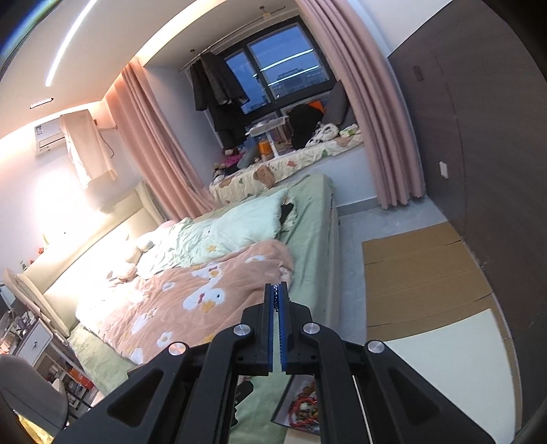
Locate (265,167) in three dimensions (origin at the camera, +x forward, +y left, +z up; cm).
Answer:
(180.3, 6.7, 58.5)

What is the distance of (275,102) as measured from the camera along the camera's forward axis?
226.7 centimetres

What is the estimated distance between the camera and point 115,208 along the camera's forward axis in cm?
185.1

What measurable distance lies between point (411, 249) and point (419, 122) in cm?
90.5

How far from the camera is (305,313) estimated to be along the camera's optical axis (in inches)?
3.83

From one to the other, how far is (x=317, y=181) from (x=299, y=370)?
149.5 cm

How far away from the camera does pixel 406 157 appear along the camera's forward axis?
129.8 centimetres

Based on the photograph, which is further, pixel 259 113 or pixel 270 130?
pixel 259 113

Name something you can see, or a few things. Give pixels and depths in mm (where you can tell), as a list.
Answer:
- wall air conditioner (47, 136)
- box (301, 406): 284 mm

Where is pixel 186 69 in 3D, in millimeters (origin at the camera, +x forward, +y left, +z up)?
(1958, 1138, 2166)

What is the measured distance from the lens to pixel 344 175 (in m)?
1.647

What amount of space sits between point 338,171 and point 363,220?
45.3cm

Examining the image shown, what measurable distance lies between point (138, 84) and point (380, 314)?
281.3 cm

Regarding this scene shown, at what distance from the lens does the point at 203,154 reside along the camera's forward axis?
2222mm

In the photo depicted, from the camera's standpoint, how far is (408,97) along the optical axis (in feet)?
3.381

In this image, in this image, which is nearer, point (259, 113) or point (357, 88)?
point (357, 88)

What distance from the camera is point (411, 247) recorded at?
3.638 ft

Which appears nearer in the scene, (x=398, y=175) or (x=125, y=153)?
(x=398, y=175)
